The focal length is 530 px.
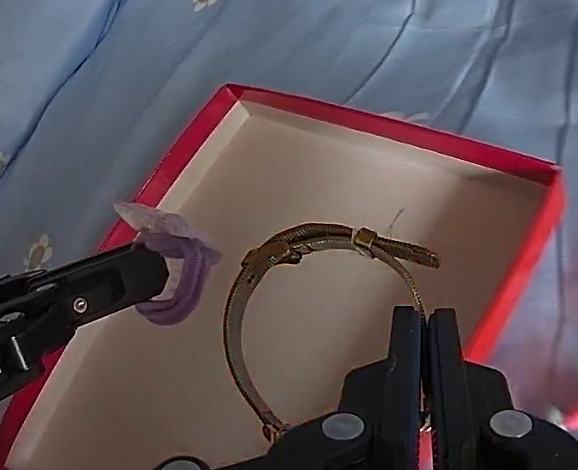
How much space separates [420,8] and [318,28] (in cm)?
8.6

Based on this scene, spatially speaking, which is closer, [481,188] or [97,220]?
[481,188]

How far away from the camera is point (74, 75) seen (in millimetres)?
631

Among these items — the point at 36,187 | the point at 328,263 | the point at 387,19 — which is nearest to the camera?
the point at 328,263

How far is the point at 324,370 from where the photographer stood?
21.4 centimetres

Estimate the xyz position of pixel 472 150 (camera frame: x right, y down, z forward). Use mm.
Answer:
(75, -35, 205)

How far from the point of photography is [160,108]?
0.433 metres

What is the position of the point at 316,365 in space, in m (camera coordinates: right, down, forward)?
(0.010, 0.055, 0.217)

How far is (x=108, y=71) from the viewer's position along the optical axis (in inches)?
22.42

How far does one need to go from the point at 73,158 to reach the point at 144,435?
13.05 inches

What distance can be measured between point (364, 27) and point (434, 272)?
0.730 feet

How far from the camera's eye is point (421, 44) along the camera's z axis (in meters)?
0.319

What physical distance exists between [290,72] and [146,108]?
0.500 ft

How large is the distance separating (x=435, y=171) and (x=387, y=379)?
6.09 inches

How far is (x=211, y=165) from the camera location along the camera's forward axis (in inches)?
12.57

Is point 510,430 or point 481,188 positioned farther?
point 481,188

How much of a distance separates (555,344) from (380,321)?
0.232ft

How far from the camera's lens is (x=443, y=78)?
0.291m

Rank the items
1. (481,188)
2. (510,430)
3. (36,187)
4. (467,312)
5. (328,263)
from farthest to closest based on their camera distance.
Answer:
(36,187) → (328,263) → (481,188) → (467,312) → (510,430)

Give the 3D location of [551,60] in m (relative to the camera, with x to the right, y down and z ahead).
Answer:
(0.136, -0.092, 0.240)

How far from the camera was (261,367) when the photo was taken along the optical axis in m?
0.231

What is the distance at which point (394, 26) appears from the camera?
343mm
